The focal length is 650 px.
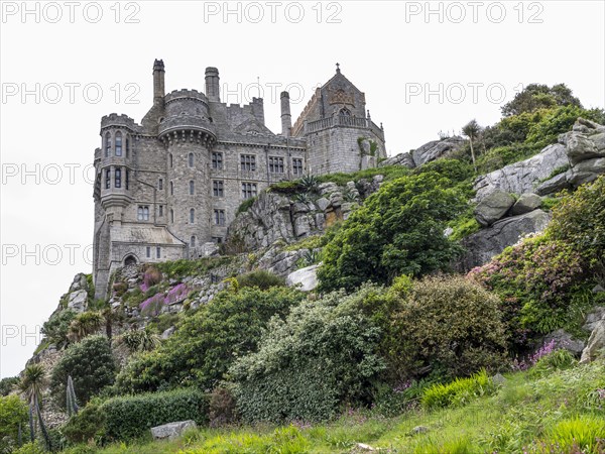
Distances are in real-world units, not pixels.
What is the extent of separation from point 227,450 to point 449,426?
4.66m

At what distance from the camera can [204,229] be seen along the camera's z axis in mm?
57906

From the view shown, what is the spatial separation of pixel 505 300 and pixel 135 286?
37.9m

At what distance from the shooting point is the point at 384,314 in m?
20.1

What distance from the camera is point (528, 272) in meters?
19.7

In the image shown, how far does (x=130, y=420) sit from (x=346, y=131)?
44.1 metres

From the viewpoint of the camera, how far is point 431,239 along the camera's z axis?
26.1 metres

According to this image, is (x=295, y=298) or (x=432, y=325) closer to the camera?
(x=432, y=325)

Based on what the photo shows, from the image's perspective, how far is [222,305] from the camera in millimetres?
27500

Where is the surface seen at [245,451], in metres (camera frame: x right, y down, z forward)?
(-1.17, 4.61, 13.41)

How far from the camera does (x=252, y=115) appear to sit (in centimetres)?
6744

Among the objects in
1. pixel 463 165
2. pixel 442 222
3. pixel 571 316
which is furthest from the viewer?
pixel 463 165

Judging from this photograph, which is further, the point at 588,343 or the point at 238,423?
the point at 238,423

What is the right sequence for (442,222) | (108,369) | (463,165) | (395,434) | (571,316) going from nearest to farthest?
(395,434), (571,316), (442,222), (108,369), (463,165)

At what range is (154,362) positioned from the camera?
2709 cm

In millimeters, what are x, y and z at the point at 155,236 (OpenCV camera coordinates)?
(-12703, 829, 56438)

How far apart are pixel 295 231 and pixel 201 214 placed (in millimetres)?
9988

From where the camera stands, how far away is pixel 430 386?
57.5 ft

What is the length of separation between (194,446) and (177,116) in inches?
1791

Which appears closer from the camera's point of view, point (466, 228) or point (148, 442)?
point (148, 442)

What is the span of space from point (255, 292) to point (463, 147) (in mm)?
28213

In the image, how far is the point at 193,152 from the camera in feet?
196

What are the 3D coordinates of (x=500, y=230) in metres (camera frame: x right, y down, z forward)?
(8.16, 0.15, 26.86)
